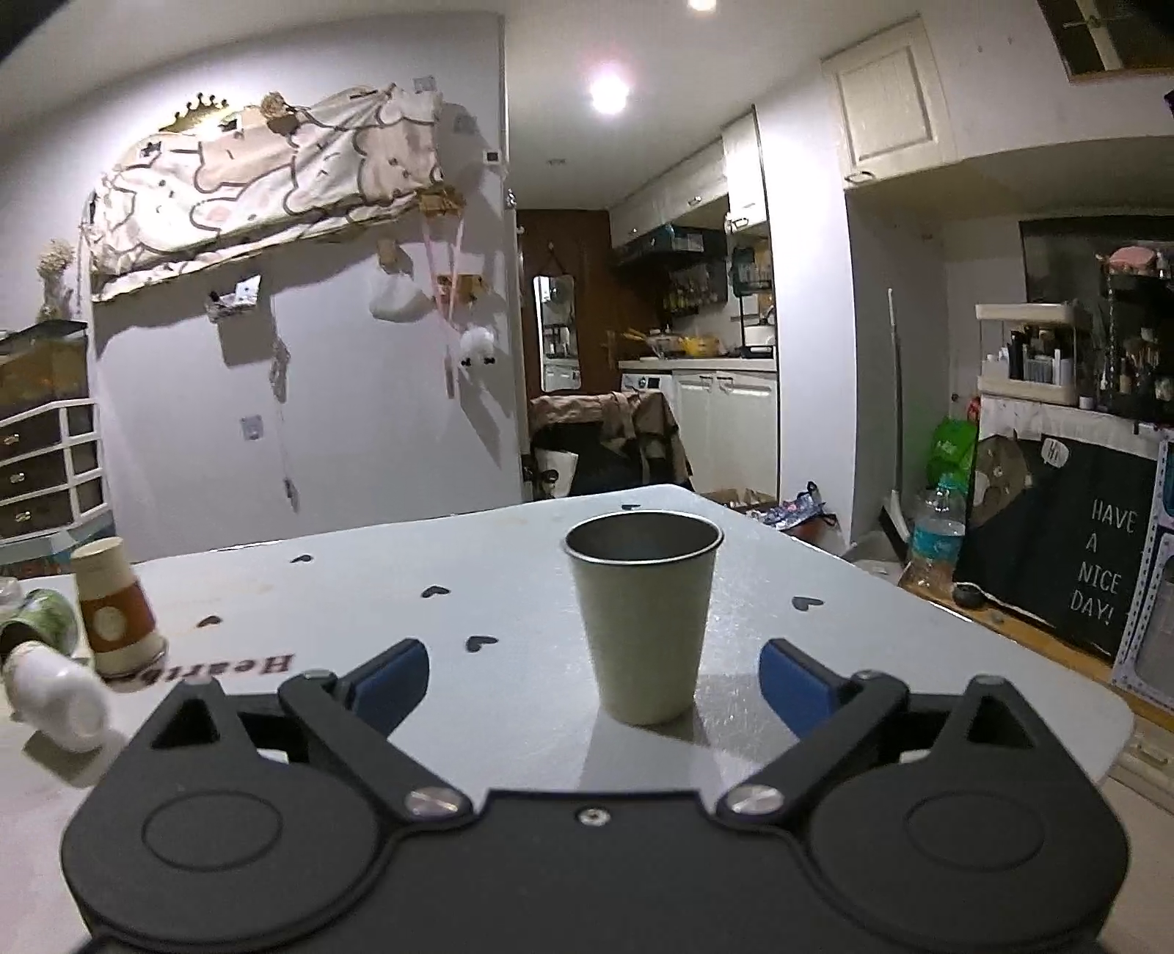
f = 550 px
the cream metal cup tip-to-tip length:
12.0 cm
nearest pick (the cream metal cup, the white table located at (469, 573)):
The cream metal cup
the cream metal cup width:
6.7 cm
